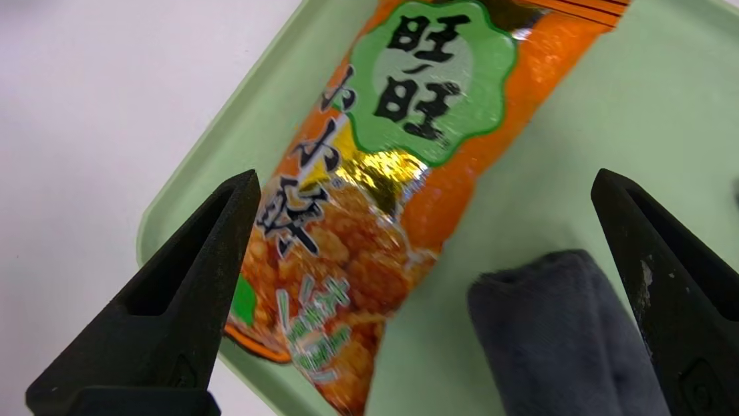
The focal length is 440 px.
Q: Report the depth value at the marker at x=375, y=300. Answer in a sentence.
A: This photo doesn't show any marker.
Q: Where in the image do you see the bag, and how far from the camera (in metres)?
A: x=383, y=178, 0.163 metres
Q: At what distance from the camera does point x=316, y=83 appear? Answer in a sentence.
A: The range from the camera to point x=316, y=83 is 0.225 metres.
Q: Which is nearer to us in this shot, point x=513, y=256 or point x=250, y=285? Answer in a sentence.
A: In this photo, of point x=513, y=256 and point x=250, y=285, the one closer to the camera is point x=250, y=285.
